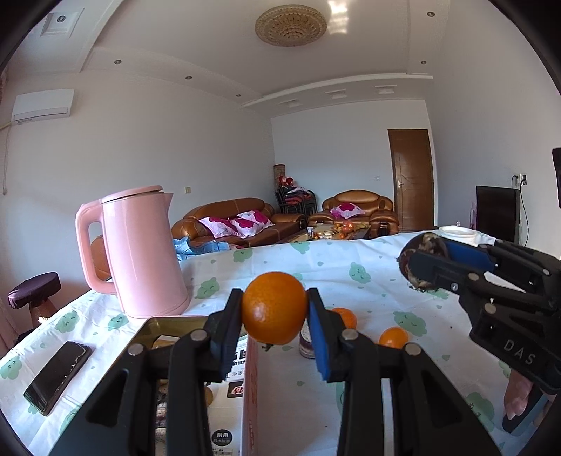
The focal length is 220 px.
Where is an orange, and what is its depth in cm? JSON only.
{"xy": [275, 300], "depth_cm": 10.0}
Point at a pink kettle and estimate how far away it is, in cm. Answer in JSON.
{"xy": [149, 285], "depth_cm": 30.7}
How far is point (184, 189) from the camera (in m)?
2.75
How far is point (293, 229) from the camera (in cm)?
333.5
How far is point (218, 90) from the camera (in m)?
2.92
